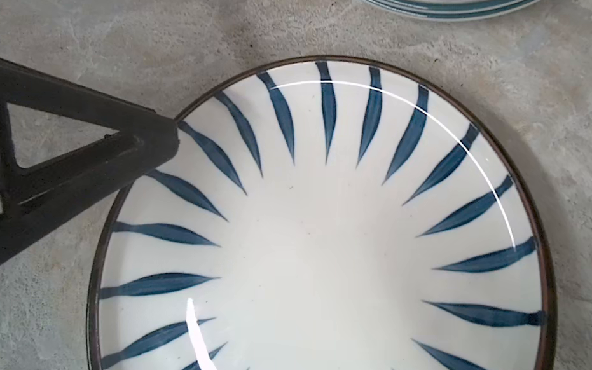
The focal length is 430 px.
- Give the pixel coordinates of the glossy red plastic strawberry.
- not in frame
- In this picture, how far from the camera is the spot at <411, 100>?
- 8.3 inches
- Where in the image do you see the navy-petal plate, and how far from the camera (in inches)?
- <323, 267>, 8.7 inches
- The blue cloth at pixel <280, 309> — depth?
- not in the image
